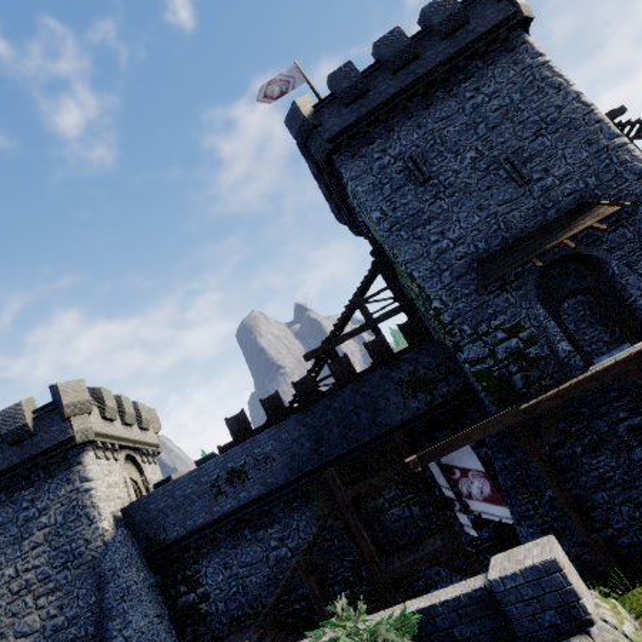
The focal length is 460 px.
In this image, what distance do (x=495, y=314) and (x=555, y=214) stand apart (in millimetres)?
4659

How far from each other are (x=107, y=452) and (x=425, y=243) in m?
19.2

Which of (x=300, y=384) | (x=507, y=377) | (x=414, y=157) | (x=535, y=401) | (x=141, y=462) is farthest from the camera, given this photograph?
(x=141, y=462)

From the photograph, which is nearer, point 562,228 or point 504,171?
point 562,228

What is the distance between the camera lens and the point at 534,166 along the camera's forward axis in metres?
19.9

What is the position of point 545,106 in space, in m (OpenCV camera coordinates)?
(9.33, -9.01, 20.31)

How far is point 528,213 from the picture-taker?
19562mm

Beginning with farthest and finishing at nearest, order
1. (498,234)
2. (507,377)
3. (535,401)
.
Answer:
(498,234), (507,377), (535,401)

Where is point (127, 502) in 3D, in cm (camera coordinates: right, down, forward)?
(-1027, 962, 2311)

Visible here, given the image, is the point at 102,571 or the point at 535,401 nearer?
the point at 535,401

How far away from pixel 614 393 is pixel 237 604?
17872 millimetres

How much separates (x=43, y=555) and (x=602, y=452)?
23.6 m

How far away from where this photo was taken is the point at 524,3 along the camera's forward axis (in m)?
21.1

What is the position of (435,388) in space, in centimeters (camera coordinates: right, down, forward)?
(503, 305, 2092)

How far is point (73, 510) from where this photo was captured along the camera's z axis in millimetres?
20474

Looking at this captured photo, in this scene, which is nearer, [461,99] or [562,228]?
[562,228]

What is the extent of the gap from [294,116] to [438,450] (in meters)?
16.8

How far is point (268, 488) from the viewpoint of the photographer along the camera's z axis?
21.0 metres

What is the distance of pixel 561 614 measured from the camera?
626cm

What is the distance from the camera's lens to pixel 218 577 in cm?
2085

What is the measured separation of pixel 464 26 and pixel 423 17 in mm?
1969

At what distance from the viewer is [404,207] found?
20.9 meters

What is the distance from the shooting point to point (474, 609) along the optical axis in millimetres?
6830
